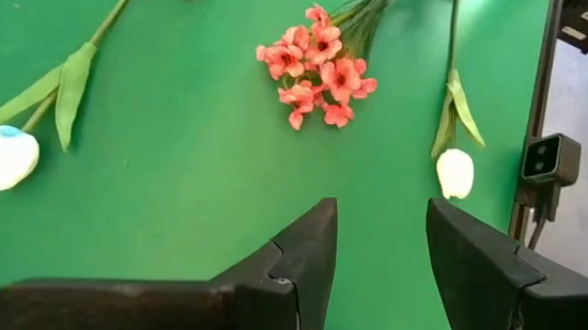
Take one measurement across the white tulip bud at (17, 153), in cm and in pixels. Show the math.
Physical size ≈ 4.2 cm
Opposite edges: (17, 128), (17, 184)
Size in the image = 184 - 128 = 56 px
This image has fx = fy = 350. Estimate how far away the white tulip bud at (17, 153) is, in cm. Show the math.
Depth = focal length · physical size / size in the image = 350 · 4.2 / 56 = 26.2 cm
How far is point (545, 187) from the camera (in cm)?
34.3
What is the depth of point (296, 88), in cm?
33.2
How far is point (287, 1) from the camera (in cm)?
37.2
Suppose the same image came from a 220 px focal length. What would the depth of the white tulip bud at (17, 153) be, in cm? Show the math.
Depth = focal length · physical size / size in the image = 220 · 4.2 / 56 = 16.5 cm
